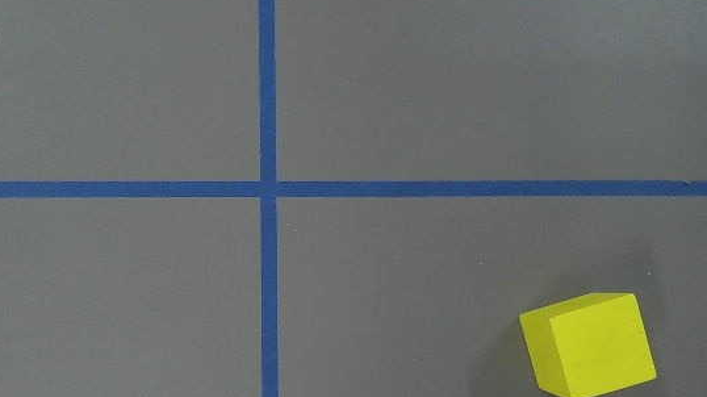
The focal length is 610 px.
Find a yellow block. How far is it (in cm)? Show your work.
Position in the image: (586, 341)
Edge pixels: (533, 362), (644, 330)
Size in pixels = √((644 − 533)² + (362 − 330)²) = 116 px
Physical size ≈ 6.5 cm
Distance = focal length × physical size ÷ size in pixels = 610 × 6.5 ÷ 116 = 34.2 cm
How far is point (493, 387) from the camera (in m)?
0.39
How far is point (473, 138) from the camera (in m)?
0.38
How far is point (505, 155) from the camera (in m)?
0.39
